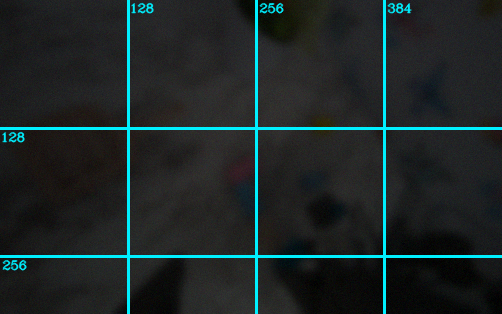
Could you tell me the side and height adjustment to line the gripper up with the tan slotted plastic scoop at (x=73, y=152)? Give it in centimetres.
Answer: Left 20.5 cm; up 0.5 cm.
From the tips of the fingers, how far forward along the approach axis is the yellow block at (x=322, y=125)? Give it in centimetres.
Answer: Roughly 36.9 cm.
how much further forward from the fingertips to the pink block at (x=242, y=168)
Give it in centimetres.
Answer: Roughly 20.1 cm.
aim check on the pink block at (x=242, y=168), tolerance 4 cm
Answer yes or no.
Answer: No.
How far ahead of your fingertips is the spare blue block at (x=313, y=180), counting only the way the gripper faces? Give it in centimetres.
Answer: Roughly 25.1 cm.
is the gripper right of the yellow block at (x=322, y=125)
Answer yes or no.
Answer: No.
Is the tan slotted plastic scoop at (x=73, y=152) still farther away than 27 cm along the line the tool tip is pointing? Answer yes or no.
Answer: No.
